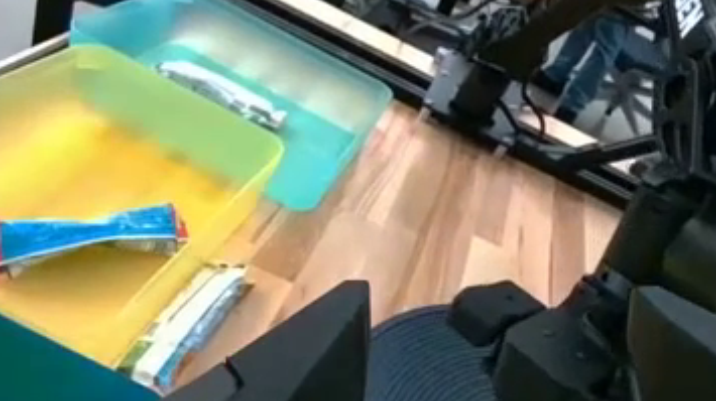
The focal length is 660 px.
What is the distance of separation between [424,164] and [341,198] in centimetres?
14.2

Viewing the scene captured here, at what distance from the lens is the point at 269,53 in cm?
74.5

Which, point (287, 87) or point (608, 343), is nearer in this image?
point (608, 343)

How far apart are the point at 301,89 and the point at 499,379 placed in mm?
489

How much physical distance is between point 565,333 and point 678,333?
0.804 feet

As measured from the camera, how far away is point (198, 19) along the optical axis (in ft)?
2.445

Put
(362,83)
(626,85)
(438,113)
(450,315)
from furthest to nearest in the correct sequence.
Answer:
(626,85)
(438,113)
(362,83)
(450,315)

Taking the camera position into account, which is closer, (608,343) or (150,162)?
(608,343)

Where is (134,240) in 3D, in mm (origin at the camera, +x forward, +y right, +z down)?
(491, -156, 29)

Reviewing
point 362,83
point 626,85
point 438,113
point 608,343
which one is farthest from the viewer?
point 626,85

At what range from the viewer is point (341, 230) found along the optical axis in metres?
0.602

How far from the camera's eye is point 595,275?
335 mm

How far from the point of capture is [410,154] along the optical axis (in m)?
0.747

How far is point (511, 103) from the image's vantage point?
845mm

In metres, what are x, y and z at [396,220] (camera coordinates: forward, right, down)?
(0.643, 0.040, 0.020)

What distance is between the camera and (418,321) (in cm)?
54.3

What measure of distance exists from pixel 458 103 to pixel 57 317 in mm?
531

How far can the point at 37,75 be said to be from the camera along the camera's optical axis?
0.552m

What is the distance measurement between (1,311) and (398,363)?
0.264 m

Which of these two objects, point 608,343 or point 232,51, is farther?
point 232,51

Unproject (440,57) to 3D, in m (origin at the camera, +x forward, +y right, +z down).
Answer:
(0.933, 0.121, -0.206)

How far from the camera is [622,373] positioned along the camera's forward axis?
29.7 centimetres

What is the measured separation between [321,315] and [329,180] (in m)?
0.548
